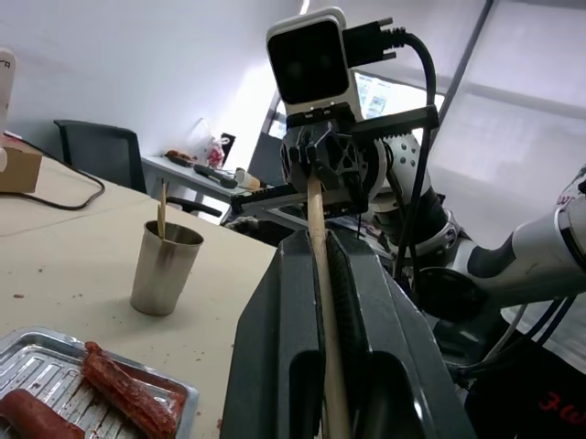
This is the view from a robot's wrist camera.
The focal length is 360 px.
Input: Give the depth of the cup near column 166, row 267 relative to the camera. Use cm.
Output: In camera coordinates, the cup near column 166, row 267 has a depth of 36.7 cm.
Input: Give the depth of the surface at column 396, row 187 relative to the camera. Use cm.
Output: In camera coordinates, the surface at column 396, row 187 has a depth of 28.7 cm.
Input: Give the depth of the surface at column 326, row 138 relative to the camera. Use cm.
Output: In camera coordinates, the surface at column 326, row 138 has a depth of 16.9 cm.
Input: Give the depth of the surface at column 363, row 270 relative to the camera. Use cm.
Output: In camera coordinates, the surface at column 363, row 270 has a depth of 7.4 cm.
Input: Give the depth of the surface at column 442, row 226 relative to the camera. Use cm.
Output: In camera coordinates, the surface at column 442, row 226 has a depth of 33.8 cm.
